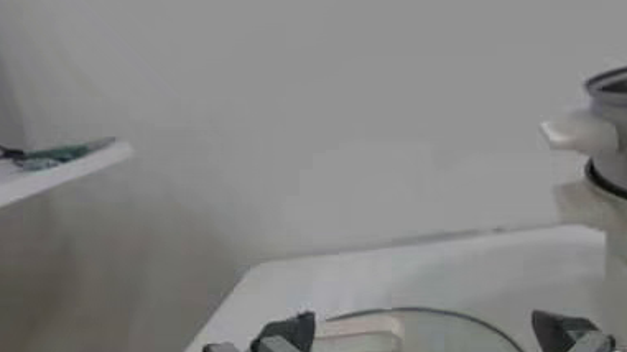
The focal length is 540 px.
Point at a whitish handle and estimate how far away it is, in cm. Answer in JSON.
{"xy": [580, 134], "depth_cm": 39.1}
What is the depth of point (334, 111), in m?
0.729
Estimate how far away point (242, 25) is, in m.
0.706
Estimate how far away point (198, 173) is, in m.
0.769
